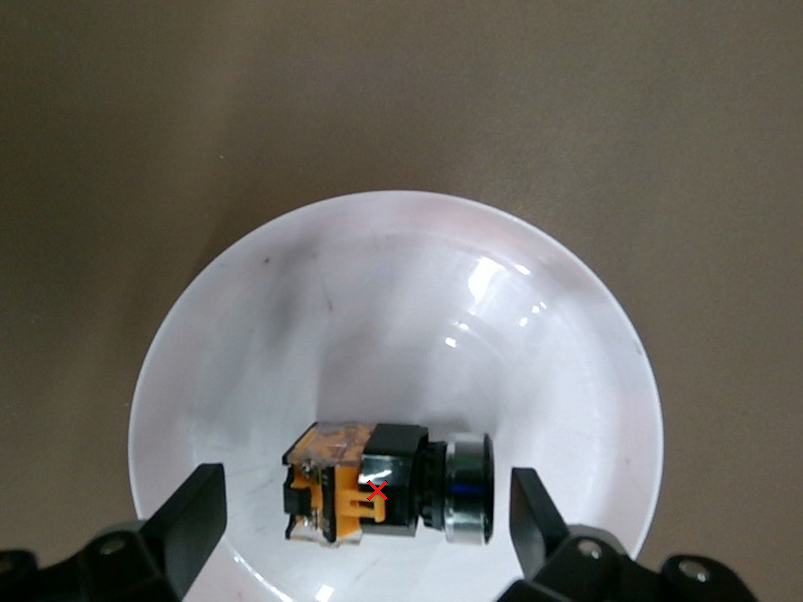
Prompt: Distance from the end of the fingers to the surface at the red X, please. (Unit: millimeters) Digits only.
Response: 16

